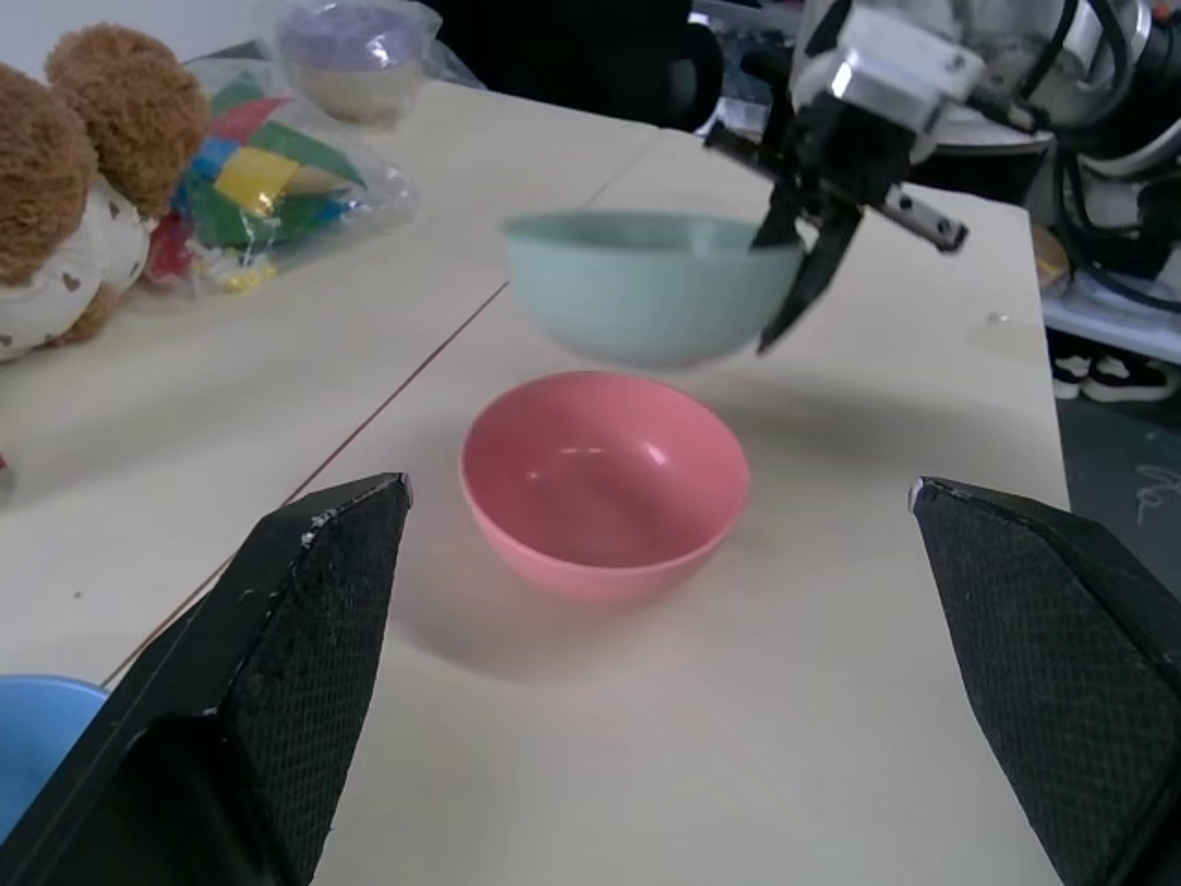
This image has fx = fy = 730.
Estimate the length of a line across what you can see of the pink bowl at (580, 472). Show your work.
Physical size ~ 12.1 cm
Edge pixels: (462, 472), (748, 472)
Size in the image = 748 - 462 = 286 px
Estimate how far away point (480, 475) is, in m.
0.314
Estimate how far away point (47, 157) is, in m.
0.311
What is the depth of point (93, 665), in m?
0.271
